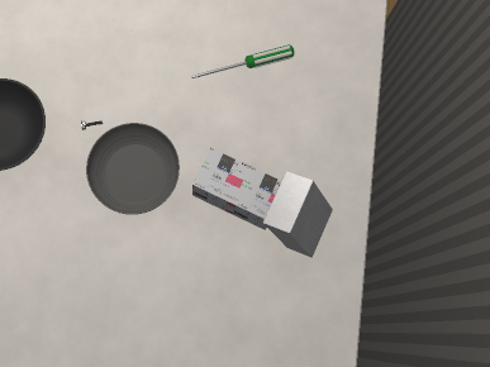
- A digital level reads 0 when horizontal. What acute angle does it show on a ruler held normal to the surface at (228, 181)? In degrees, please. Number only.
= 90
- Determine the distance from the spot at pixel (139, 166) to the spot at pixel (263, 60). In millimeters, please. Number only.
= 214
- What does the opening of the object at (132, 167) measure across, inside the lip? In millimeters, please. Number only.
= 112
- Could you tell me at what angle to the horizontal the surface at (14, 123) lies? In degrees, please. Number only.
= 0
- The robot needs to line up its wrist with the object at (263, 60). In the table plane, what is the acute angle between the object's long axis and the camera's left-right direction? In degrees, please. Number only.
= 17
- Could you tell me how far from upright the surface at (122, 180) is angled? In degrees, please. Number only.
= 90
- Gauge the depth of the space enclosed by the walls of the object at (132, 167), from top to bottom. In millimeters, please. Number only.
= 31
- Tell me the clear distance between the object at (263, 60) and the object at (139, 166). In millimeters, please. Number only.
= 90
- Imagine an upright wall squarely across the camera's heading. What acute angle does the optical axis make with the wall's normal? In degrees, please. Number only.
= 78
